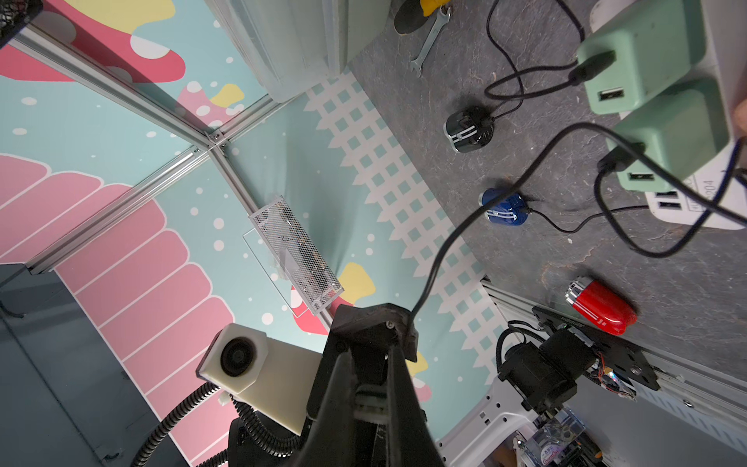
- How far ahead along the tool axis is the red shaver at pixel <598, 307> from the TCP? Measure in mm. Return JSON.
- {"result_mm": 194}
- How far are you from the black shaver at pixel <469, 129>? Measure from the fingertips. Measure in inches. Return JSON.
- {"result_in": 13.1}
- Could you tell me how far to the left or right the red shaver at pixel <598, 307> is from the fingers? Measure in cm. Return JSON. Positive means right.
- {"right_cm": 29.2}
